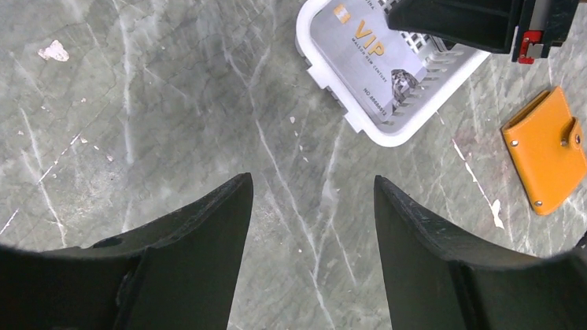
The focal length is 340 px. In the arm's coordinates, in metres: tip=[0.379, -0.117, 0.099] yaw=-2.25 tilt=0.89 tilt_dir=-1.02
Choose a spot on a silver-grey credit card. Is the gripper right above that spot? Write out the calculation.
Silver-grey credit card: pixel (370, 56)
Where the gripper would land: (268, 160)
Error right in the picture ≈ 0.067 m
Error up in the picture ≈ 0.071 m
Picture right, in the arm's axes = (cos(yaw), sin(yaw)) = (cos(-2.25), sin(-2.25)) = (-0.628, -0.778)
Picture up, in the arm's axes = (-sin(yaw), cos(yaw)) = (0.778, -0.628)
Move = error right × picture right + error up × picture up = 0.067 × (-0.628, -0.778) + 0.071 × (0.778, -0.628) = (0.013, -0.097) m
Goal = tip + move = (0.379, -0.117) + (0.013, -0.097) = (0.392, -0.214) m
Distance to move = √(0.013² + (-0.097)²) = 0.098 m
Lined up (within 0.02 m)? 0.098 ≥ 0.02, so no
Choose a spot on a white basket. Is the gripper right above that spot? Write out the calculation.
White basket: pixel (451, 65)
Where the gripper would land: (268, 160)
Error right in the picture ≈ 0.126 m
Error up in the picture ≈ 0.067 m
Picture right, in the arm's axes = (cos(yaw), sin(yaw)) = (cos(-2.25), sin(-2.25)) = (-0.628, -0.778)
Picture up, in the arm's axes = (-sin(yaw), cos(yaw)) = (0.778, -0.628)
Move = error right × picture right + error up × picture up = 0.126 × (-0.628, -0.778) + 0.067 × (0.778, -0.628) = (-0.027, -0.140) m
Goal = tip + move = (0.379, -0.117) + (-0.027, -0.140) = (0.352, -0.257) m
Distance to move = √((-0.027)² + (-0.140)²) = 0.143 m
Lined up (within 0.02 m)? 0.143 ≥ 0.02, so no
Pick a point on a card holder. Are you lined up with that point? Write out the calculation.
Card holder: pixel (544, 137)
Where the gripper would land: (268, 160)
Error right in the picture ≈ 0.262 m
Error up in the picture ≈ 0.013 m
Picture right, in the arm's axes = (cos(yaw), sin(yaw)) = (cos(-2.25), sin(-2.25)) = (-0.628, -0.778)
Picture up, in the arm's axes = (-sin(yaw), cos(yaw)) = (0.778, -0.628)
Move = error right × picture right + error up × picture up = 0.262 × (-0.628, -0.778) + 0.013 × (0.778, -0.628) = (-0.154, -0.212) m
Goal = tip + move = (0.379, -0.117) + (-0.154, -0.212) = (0.225, -0.329) m
Distance to move = √((-0.154)² + (-0.212)²) = 0.262 m
Lined up (within 0.02 m)? 0.262 ≥ 0.02, so no
